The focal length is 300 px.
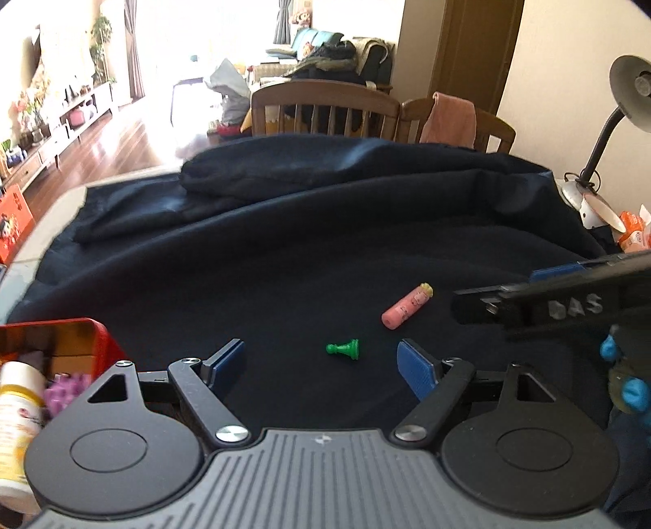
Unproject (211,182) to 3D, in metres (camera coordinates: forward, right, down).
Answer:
(0.348, -0.135, -0.110)

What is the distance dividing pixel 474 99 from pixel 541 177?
6.997 feet

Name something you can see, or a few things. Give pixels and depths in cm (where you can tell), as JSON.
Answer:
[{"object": "desk lamp", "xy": [601, 141]}, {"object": "white bottle", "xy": [18, 411]}, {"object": "dark cloth", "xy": [305, 243], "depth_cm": 29.3}, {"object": "purple toy", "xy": [65, 388]}, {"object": "small green pawn", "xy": [344, 348], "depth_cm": 23.1}, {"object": "red tin box", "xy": [68, 342], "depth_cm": 17.7}]

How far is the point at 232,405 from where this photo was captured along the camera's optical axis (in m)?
0.201

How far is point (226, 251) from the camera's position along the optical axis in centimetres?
26.5

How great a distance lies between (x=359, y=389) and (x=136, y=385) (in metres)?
0.173

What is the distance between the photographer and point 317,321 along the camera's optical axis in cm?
25.5

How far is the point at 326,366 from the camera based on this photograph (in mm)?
229

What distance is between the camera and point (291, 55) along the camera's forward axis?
3.025 metres

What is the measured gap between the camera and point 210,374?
10.1 cm

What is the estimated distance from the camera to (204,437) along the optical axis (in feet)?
0.199

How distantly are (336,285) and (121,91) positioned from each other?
4.631 meters

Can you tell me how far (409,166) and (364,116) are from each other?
619 mm

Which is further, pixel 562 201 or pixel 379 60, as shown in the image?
pixel 379 60

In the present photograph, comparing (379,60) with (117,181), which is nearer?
(117,181)

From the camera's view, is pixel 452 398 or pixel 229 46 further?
pixel 229 46

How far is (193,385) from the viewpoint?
0.084 metres

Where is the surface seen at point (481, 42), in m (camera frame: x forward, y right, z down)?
(1.509, 1.163, -1.664)
